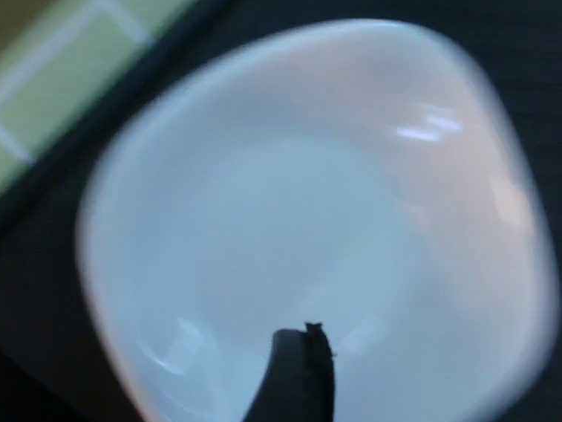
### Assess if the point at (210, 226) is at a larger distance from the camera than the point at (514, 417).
No.

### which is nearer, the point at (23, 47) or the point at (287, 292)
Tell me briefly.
The point at (23, 47).

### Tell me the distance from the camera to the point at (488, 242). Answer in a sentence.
It's about 20.9 centimetres away.

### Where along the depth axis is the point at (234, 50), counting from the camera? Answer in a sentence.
It's roughly 19.4 centimetres from the lens.

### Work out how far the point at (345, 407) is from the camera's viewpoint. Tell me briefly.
Roughly 20.2 centimetres from the viewpoint.

